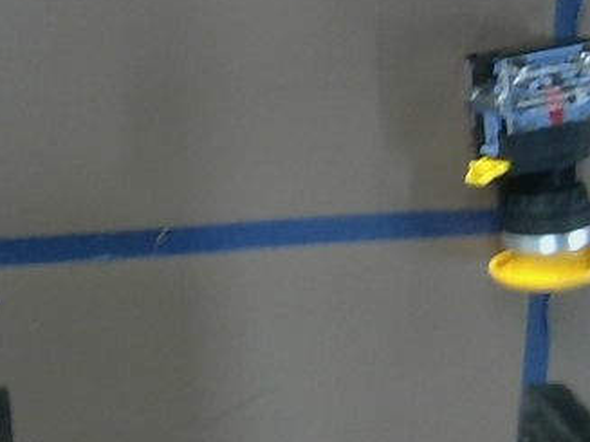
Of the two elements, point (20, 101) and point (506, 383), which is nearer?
point (20, 101)

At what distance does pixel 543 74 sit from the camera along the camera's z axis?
0.27 meters

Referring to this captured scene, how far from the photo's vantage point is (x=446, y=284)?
1.033 ft

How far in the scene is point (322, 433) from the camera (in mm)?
320

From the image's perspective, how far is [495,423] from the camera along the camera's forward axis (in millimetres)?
334

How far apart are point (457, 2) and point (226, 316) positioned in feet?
0.44

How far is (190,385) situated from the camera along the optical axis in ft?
0.99

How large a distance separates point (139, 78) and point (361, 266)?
103 mm

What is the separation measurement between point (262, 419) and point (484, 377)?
3.35 inches

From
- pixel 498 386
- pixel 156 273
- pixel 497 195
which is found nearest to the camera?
pixel 156 273

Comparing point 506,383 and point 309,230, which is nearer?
point 309,230

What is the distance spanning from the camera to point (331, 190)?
0.970ft

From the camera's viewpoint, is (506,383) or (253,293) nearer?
(253,293)

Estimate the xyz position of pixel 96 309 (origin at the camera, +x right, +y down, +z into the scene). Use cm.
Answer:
(-6.9, 3.1, 28.8)

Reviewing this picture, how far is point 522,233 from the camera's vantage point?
0.29m

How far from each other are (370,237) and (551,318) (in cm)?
7.9

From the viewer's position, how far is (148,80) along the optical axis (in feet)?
0.89

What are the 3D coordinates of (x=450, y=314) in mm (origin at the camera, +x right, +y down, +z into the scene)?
(56, 34, 318)

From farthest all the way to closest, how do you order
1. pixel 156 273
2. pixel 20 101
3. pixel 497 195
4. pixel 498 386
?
pixel 498 386
pixel 497 195
pixel 156 273
pixel 20 101

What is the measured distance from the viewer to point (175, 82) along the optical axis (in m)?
0.27

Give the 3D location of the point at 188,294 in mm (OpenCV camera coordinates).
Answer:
(-37, 26, 294)

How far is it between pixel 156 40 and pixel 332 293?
109 mm
